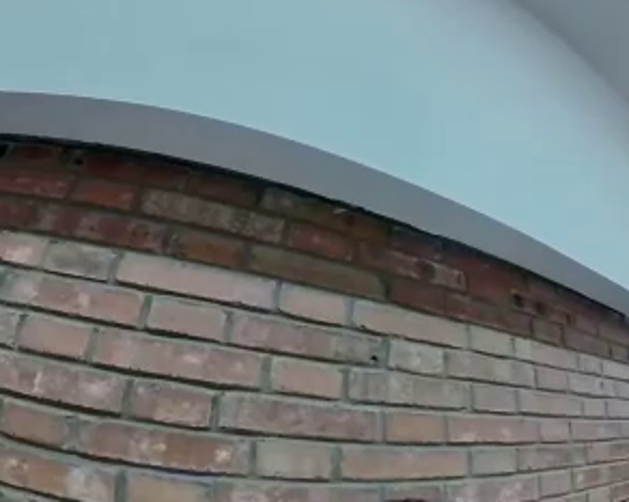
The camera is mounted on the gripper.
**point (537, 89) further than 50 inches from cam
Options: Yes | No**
No

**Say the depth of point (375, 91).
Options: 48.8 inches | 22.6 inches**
22.6 inches

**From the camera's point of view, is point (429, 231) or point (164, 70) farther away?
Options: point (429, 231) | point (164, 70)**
point (429, 231)

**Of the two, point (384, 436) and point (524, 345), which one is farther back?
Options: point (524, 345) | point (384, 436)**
point (524, 345)

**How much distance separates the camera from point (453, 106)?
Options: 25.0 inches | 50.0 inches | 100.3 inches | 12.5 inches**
25.0 inches

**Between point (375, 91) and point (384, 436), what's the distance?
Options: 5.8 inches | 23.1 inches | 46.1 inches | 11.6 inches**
23.1 inches

